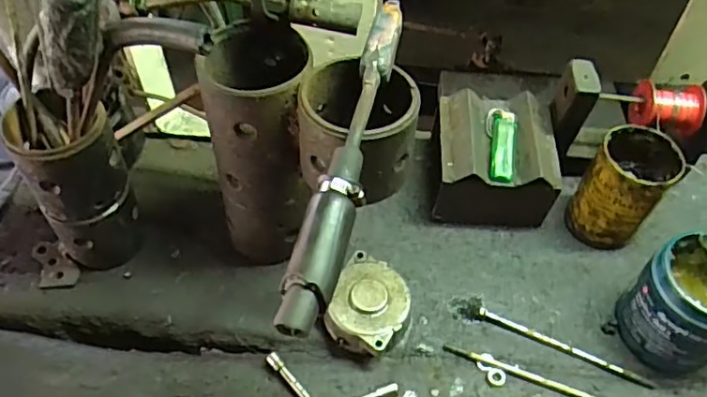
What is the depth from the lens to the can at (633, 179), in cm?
60.2
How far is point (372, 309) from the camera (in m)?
0.534
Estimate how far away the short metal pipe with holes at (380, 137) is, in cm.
45.0
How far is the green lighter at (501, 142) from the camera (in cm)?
59.8
